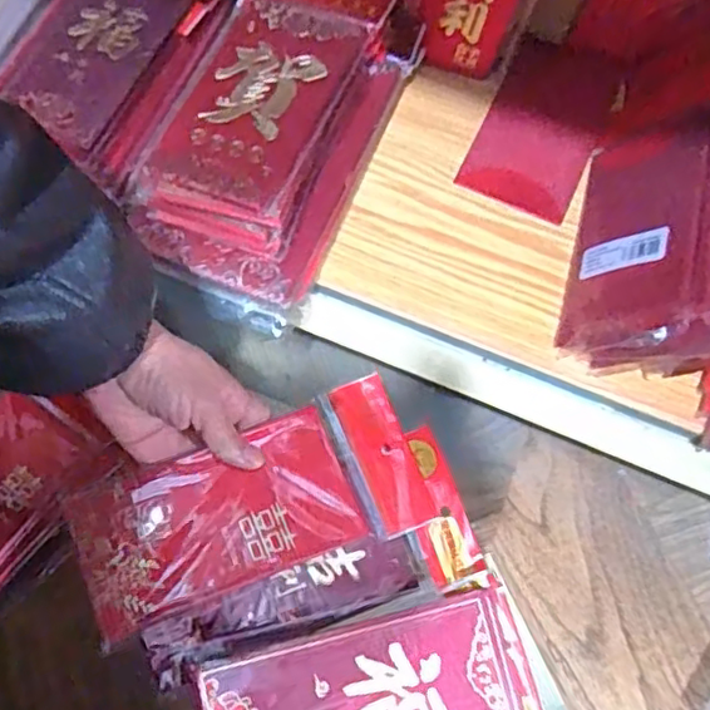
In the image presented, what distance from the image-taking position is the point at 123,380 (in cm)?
39.7

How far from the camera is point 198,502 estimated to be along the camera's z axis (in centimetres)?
43.5

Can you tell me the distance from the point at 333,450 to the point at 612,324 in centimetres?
19.7

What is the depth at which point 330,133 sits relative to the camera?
19.59 inches

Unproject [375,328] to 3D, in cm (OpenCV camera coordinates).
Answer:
(1.3, -1.8, 53.4)

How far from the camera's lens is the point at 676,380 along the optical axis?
52.4cm

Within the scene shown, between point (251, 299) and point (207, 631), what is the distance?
0.698 ft

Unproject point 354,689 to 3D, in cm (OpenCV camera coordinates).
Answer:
(-0.1, 18.0, 39.1)

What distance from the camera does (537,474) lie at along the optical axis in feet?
2.01

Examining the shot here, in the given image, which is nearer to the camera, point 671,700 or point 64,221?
point 64,221

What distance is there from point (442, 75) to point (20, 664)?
1.794ft

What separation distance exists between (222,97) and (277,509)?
0.898 ft

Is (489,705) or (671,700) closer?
(489,705)

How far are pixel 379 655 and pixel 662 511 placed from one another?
320mm

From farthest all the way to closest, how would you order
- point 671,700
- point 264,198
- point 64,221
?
point 671,700
point 264,198
point 64,221

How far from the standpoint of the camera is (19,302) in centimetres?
32.1

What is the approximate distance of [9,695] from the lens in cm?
49.5

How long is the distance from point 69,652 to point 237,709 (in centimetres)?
19.5

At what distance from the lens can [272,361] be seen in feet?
2.05

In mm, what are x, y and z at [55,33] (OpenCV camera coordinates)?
(-219, -234, 529)

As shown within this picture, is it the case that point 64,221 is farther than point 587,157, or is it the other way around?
point 587,157

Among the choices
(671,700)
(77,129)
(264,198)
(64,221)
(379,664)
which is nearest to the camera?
(64,221)

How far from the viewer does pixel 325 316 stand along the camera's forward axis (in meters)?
0.54
